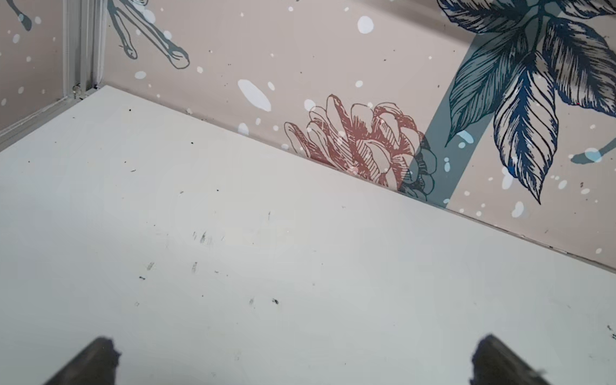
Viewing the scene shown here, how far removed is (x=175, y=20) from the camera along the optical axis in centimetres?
52.0

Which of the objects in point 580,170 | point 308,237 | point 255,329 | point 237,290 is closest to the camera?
point 255,329

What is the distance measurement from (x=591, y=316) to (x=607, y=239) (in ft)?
0.671

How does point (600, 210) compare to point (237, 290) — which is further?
point (600, 210)

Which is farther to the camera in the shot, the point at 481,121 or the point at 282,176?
the point at 481,121

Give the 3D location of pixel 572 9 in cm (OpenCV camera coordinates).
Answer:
(35.4, -23.2, 48.2)

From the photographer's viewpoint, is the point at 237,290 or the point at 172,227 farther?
the point at 172,227

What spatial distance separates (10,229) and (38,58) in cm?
28.1

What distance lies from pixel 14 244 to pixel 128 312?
117 mm

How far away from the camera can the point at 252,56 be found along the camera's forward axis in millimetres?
542

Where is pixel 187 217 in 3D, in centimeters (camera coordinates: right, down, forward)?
(-13.4, 2.3, 40.1)

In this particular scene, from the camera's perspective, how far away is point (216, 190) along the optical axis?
1.473 feet

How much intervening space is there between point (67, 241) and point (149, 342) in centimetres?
12.2

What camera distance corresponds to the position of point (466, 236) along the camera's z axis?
567 millimetres

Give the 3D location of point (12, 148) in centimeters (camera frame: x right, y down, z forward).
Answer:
(-32.6, -4.7, 38.3)

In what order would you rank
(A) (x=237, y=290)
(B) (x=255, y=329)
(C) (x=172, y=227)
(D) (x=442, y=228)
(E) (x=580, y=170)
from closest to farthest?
(B) (x=255, y=329), (A) (x=237, y=290), (C) (x=172, y=227), (D) (x=442, y=228), (E) (x=580, y=170)

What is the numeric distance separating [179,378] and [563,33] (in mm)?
600

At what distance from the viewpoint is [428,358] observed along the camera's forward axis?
1.246 feet

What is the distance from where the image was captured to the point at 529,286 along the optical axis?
525mm

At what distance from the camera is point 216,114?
59.4cm

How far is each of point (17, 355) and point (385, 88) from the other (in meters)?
0.507

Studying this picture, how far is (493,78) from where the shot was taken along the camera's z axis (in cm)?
53.8

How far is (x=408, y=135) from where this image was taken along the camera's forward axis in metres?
0.592
